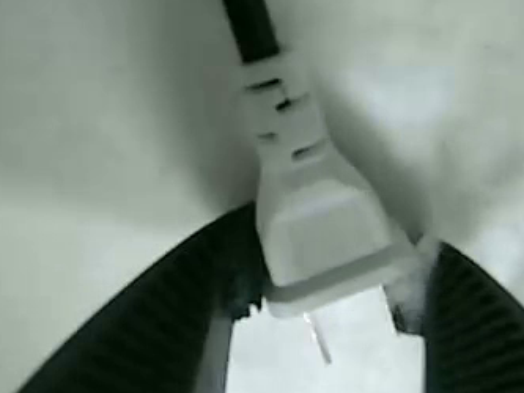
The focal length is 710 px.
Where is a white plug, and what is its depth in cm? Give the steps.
Position in the image: (331, 239)
Edge pixels: (265, 61), (348, 295)
Apparent size = √((348 − 265)² + (295 − 61)²) = 248 px
Actual size ≈ 4.0 cm
Distance = focal length × actual size ÷ apparent size = 710 × 4.0 ÷ 248 = 11.5 cm
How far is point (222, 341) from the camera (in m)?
0.109
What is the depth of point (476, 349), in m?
0.100
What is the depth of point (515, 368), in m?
0.095
